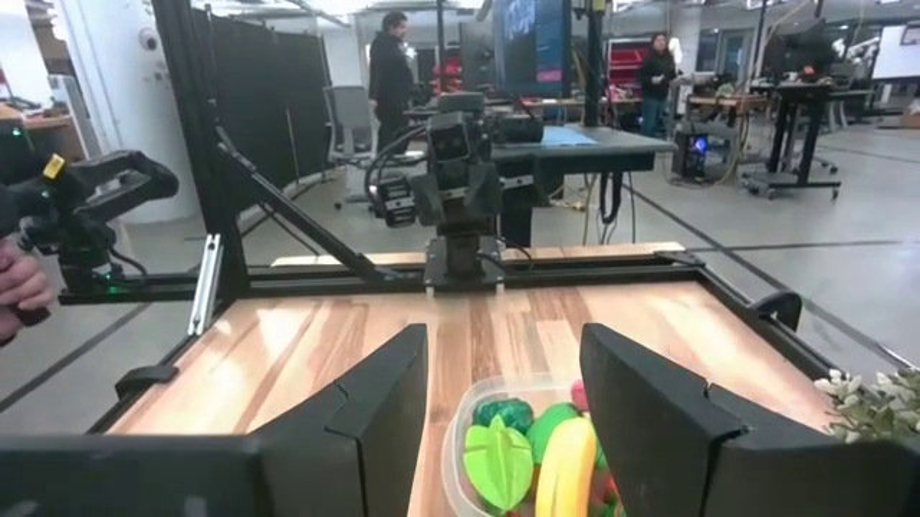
- the banana distance along gripper axis (millimeters): 136
- claw alignment to the banana (millimeters; use signs: + is right and up): [55, -187]
